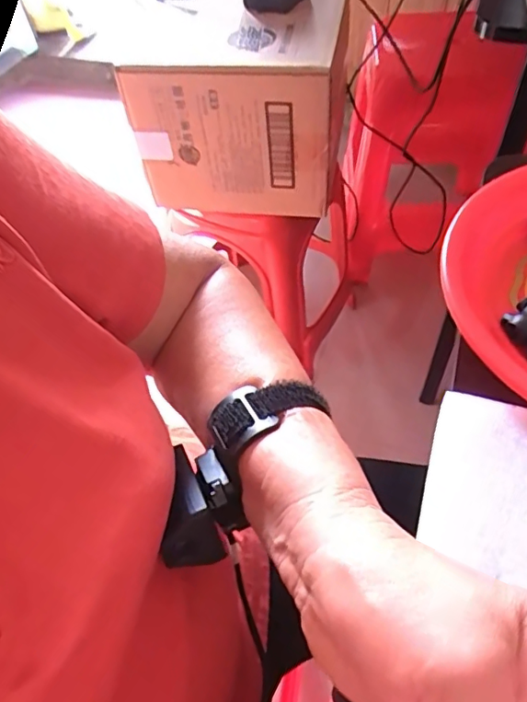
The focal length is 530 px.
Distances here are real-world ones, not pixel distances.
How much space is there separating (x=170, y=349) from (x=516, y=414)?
202mm

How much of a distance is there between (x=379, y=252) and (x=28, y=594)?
46.64 inches

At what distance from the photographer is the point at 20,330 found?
0.216 m

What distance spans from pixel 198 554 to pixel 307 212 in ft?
2.173

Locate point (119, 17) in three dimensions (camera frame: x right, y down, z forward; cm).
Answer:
(-48.6, -112.3, 187.1)

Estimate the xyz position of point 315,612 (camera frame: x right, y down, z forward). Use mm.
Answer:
(19, 96, 191)

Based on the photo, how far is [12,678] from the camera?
173 mm

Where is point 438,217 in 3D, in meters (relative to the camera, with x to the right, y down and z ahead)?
(0.362, -0.275, 1.109)

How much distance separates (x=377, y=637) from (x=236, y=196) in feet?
2.456

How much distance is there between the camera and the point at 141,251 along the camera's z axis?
291mm

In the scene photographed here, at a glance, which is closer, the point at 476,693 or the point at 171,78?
the point at 476,693

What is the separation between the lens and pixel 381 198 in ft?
3.754

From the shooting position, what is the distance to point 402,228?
115.6 centimetres

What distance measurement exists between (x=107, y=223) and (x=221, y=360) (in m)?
0.092

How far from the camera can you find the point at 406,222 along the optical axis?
3.780 ft

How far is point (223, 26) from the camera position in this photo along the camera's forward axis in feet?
5.610

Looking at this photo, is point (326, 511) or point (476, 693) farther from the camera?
point (326, 511)

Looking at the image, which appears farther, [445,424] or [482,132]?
[482,132]

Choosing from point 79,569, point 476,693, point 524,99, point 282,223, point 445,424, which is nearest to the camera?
point 476,693

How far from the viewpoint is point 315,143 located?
744mm

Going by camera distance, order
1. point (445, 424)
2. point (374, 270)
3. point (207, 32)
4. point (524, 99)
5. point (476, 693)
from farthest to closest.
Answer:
1. point (207, 32)
2. point (374, 270)
3. point (524, 99)
4. point (445, 424)
5. point (476, 693)

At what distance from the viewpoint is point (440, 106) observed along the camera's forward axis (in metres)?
1.132

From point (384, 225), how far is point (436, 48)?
0.335 m
